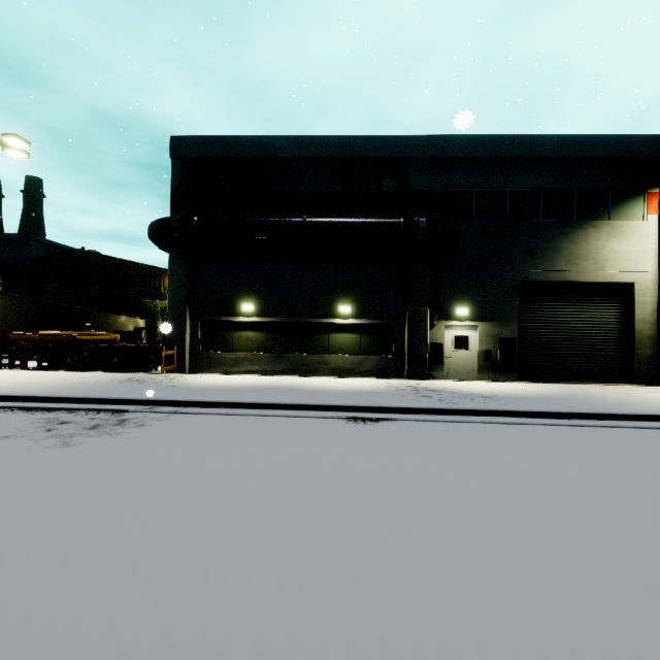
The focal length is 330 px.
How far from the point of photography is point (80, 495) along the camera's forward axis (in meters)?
4.20

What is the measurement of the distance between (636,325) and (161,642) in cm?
1938

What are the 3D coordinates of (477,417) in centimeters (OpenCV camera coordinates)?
(379, 223, 845)

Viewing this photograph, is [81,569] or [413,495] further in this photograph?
[413,495]

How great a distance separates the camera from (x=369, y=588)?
2764mm

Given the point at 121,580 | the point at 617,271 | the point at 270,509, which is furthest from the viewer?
the point at 617,271

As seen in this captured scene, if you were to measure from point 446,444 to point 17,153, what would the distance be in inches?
826

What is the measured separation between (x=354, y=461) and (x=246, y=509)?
211 centimetres

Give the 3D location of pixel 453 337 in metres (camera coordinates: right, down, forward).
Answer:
(5.59, 0.35, 14.98)

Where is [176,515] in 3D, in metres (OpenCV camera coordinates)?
(-1.76, 2.12, 3.79)

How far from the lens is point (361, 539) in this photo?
3414 millimetres

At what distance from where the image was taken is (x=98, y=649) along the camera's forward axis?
2.20 meters

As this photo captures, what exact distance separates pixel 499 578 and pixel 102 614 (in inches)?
127

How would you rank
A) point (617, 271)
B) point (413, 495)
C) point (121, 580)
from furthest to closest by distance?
point (617, 271), point (413, 495), point (121, 580)

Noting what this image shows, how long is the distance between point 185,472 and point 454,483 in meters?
3.97

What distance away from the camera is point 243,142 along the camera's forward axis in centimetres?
1516

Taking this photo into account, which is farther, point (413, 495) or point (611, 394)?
point (611, 394)

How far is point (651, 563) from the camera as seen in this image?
10.3 feet

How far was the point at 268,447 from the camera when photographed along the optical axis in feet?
20.2

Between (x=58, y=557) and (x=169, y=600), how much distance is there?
53.1 inches

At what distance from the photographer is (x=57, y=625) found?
7.72ft

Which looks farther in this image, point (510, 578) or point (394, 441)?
point (394, 441)

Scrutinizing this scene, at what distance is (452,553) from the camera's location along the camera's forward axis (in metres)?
3.23
